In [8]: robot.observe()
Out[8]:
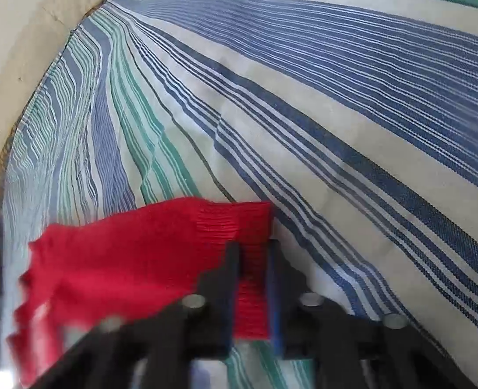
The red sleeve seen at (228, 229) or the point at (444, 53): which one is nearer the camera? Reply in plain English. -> The nearer to the camera, of the red sleeve seen at (228, 229) and the point at (444, 53), is the point at (444, 53).
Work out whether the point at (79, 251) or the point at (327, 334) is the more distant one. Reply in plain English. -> Of the point at (79, 251) and the point at (327, 334), the one farther from the camera is the point at (79, 251).
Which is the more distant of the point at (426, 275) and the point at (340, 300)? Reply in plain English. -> Seen from the camera, of the point at (426, 275) and the point at (340, 300) the further one is the point at (340, 300).
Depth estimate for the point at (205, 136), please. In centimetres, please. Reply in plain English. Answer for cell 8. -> The point at (205, 136) is at a depth of 16.8 cm.
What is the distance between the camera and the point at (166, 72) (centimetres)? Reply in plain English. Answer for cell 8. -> The image puts the point at (166, 72) at a depth of 23.9 cm.
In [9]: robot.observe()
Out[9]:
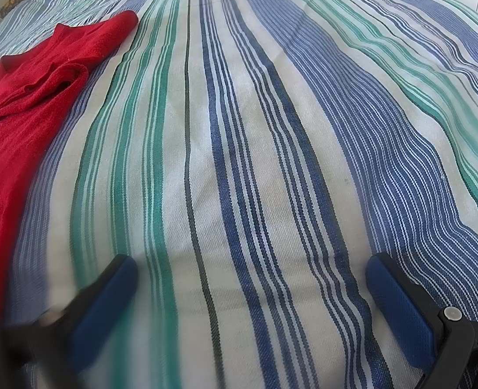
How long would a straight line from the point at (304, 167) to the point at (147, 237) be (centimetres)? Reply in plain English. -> In the real scene, the point at (304, 167) and the point at (147, 237) are separated by 7.3 cm, point to point.
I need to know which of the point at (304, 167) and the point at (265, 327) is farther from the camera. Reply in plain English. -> Of the point at (304, 167) and the point at (265, 327), the one sitting further away is the point at (304, 167).
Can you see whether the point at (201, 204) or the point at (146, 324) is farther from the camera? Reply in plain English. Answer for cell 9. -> Checking the point at (201, 204) against the point at (146, 324), the farther from the camera turns out to be the point at (201, 204).
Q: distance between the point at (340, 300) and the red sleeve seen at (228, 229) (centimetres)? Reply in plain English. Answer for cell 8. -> The point at (340, 300) and the red sleeve seen at (228, 229) sit about 6.2 cm from each other.
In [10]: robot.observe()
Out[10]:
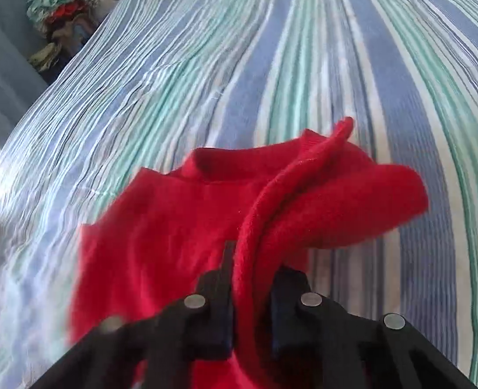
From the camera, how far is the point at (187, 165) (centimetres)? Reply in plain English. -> The point at (187, 165) is at a depth of 29.3 cm.
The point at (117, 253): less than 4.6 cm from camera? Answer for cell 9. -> Nope.
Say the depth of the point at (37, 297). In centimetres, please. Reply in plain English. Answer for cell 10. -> In camera coordinates, the point at (37, 297) has a depth of 30.4 cm.
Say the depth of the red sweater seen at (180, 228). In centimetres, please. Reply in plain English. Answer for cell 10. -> The red sweater seen at (180, 228) lies at roughly 26.0 cm from the camera.
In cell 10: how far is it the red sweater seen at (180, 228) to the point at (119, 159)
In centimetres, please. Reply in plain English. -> The distance separating the red sweater seen at (180, 228) and the point at (119, 159) is roughly 20.0 cm.
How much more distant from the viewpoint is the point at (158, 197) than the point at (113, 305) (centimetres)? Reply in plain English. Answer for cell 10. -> Along the optical axis, the point at (158, 197) is offset behind the point at (113, 305) by 5.0 cm.
